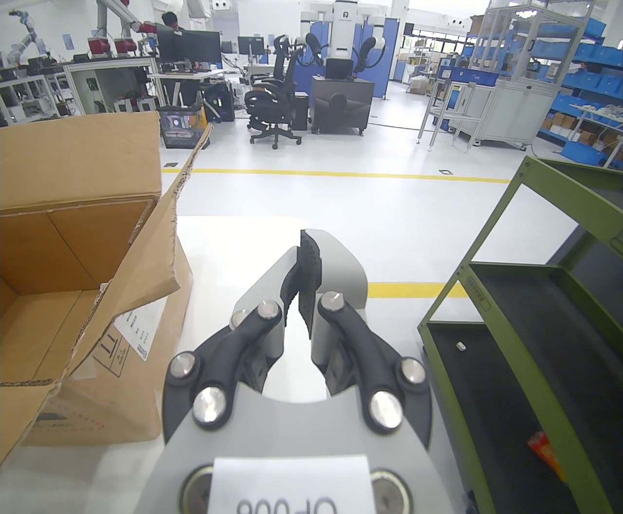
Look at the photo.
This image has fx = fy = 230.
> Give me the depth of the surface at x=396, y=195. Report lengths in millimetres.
It's about 1970 mm away.
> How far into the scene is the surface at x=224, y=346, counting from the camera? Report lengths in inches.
I'd estimate 2.9 in.
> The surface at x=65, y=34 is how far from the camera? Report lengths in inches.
The surface at x=65, y=34 sits about 114.2 in away.
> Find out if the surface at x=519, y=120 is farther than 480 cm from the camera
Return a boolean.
False
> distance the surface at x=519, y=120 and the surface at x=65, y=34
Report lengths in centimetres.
Around 658.3 cm, point to point.
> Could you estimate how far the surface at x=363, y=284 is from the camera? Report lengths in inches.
4.0 in, roughly.
